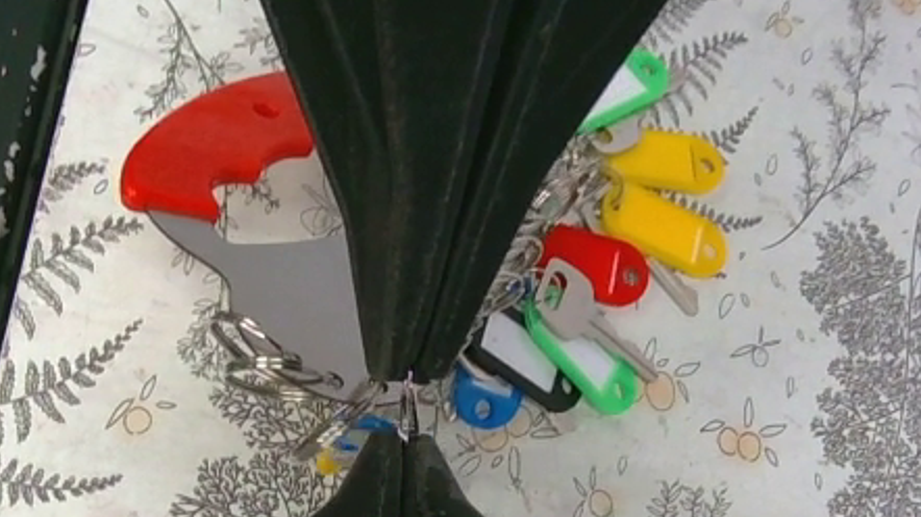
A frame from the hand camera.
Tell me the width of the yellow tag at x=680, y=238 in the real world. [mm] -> Best guess: 20mm.
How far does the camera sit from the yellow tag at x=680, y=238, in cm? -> Estimated at 27.0cm.
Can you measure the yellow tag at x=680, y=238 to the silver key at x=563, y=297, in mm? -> The distance is about 50mm.
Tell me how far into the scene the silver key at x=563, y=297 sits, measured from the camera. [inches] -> The depth is 9.9in.
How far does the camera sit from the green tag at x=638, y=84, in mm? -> I'd estimate 276mm.
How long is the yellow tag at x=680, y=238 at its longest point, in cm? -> It measures roughly 4.6cm.
